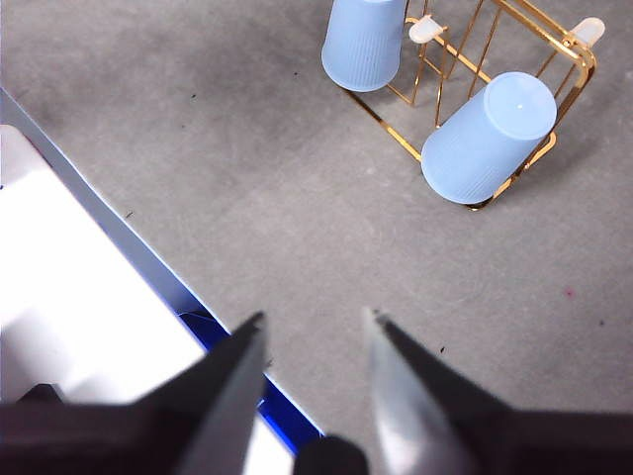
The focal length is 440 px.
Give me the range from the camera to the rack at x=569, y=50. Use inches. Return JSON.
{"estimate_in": 12.6}
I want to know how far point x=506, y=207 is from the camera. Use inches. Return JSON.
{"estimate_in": 18.0}
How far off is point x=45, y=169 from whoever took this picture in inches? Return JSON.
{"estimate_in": 19.6}
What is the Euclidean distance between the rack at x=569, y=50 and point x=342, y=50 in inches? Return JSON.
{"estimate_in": 8.0}
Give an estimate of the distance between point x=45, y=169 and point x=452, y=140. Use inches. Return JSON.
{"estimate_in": 17.1}
